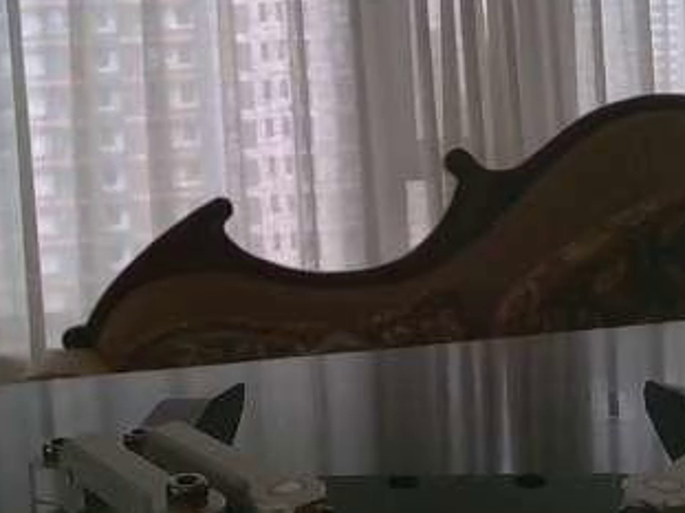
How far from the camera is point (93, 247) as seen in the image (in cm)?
246.0

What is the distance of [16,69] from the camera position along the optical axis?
7.816ft

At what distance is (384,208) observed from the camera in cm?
254.5

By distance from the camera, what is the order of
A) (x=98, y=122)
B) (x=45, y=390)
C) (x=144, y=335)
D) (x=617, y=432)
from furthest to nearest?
(x=98, y=122), (x=144, y=335), (x=45, y=390), (x=617, y=432)

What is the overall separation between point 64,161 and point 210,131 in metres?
0.403

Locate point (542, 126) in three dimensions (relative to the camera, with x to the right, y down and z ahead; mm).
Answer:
(609, -397, 2582)

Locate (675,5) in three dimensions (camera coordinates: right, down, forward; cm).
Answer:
(104.2, -78.8, 260.5)

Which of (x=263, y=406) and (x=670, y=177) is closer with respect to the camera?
(x=263, y=406)

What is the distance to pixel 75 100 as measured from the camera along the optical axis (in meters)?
2.414

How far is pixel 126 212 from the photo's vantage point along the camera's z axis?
245.9 cm

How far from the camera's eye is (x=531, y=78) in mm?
2574

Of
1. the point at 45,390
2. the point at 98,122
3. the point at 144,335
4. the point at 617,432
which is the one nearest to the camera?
the point at 617,432

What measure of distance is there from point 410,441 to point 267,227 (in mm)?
2049

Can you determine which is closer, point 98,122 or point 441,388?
point 441,388

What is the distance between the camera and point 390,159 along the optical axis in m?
2.536

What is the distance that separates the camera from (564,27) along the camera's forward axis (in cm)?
257.3

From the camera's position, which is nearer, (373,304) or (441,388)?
(441,388)

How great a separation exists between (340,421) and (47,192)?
6.857ft

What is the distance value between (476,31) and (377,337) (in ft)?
3.946

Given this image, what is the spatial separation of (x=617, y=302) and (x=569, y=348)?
1.142 meters

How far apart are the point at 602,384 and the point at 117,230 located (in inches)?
81.01

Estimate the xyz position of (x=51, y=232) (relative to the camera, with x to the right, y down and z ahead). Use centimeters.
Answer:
(-79.8, -7.1, 244.4)

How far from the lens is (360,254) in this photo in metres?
2.543
